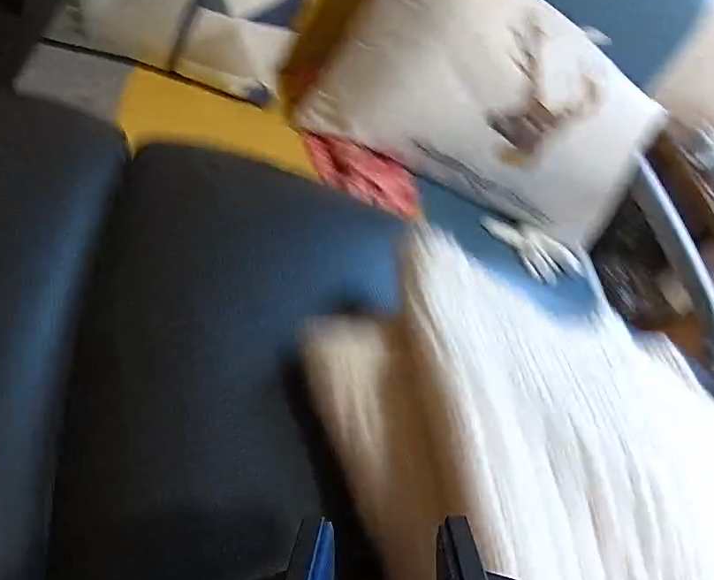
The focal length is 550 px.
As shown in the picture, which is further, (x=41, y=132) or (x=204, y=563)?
(x=41, y=132)

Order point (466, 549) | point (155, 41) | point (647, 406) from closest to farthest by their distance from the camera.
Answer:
1. point (466, 549)
2. point (647, 406)
3. point (155, 41)

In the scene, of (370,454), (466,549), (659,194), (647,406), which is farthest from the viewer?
(659,194)

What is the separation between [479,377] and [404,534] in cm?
5.5

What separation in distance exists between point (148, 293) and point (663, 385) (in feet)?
0.965

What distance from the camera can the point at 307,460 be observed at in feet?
0.540

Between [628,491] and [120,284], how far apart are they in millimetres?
203

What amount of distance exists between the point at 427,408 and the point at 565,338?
0.374 ft

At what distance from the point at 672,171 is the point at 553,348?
4.017 feet

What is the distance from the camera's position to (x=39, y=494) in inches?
4.67

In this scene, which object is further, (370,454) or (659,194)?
(659,194)

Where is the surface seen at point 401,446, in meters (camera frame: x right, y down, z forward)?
(0.013, 0.045, 0.153)

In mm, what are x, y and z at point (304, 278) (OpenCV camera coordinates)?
(-21, -5, 214)

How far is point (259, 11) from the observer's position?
517 mm

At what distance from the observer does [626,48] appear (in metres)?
0.749

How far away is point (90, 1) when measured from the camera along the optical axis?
1.496 ft

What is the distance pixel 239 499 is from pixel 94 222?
0.369 ft

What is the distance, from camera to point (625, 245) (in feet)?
4.359

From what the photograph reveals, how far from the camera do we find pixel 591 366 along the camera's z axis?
0.237m

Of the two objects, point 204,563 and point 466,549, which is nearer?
point 466,549

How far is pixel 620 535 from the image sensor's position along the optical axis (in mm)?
163

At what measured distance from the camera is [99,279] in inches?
6.61

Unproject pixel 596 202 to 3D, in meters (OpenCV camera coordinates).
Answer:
(0.369, -0.149, 0.781)
